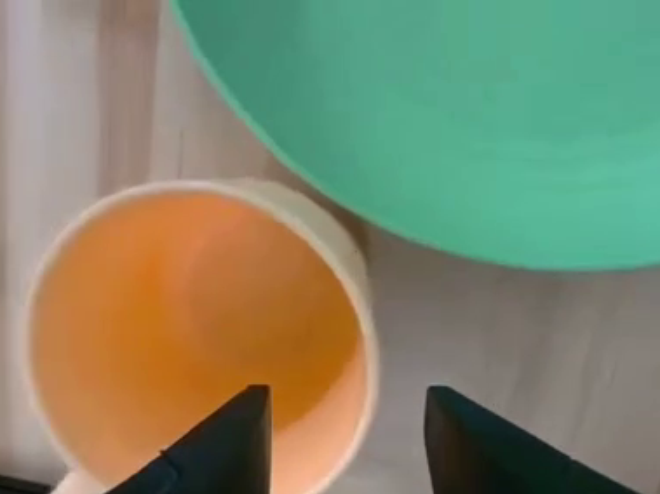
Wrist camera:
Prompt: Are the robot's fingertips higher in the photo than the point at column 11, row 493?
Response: yes

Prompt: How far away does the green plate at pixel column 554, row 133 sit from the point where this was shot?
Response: about 0.184 metres

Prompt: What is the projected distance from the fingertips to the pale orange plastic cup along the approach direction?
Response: about 0.107 metres

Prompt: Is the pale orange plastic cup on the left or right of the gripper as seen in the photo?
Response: left

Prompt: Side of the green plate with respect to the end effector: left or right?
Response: right

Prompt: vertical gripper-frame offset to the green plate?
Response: 0.050 metres up

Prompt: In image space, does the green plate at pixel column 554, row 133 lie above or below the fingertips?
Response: above

